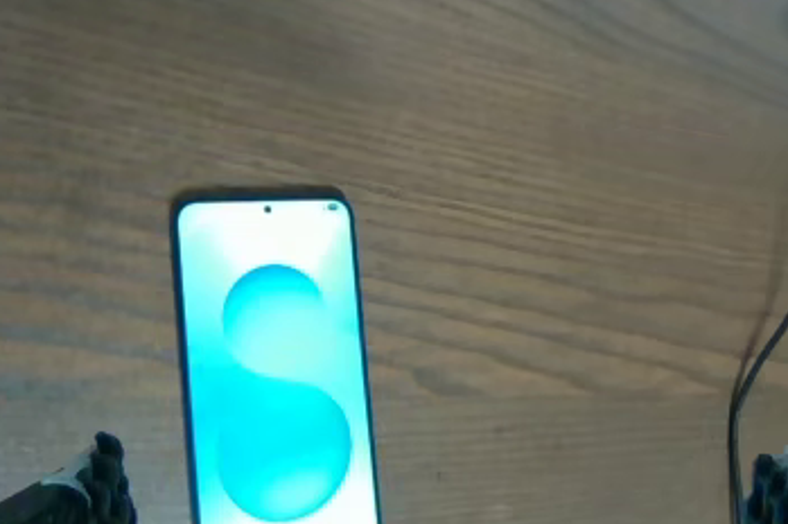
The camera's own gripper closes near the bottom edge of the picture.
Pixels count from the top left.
range to the phone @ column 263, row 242 from gripper tips	21.9 centimetres
